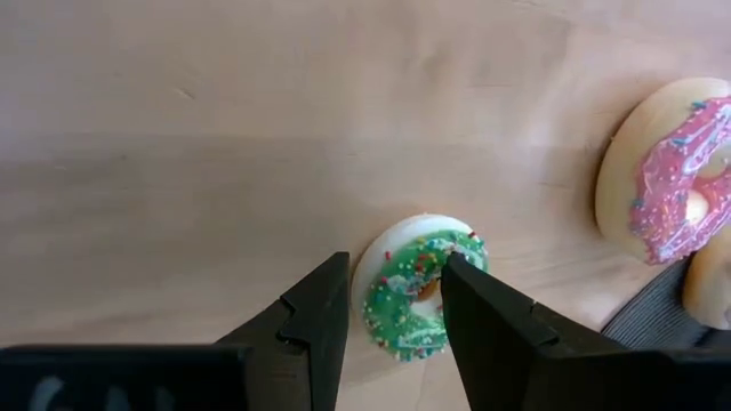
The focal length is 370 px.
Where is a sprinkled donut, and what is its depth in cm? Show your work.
Pixel: (394, 292)
Edge pixels: (380, 346), (448, 217)
Size in the image = √((448 − 380)² + (346 − 217)²) = 146 px
Physical size ≈ 4.7 cm
Distance from the camera = focal length × physical size ÷ size in the image = 370 × 4.7 ÷ 146 = 11.9 cm
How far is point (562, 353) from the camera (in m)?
0.054
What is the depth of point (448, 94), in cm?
11.5
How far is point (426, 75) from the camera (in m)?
0.109
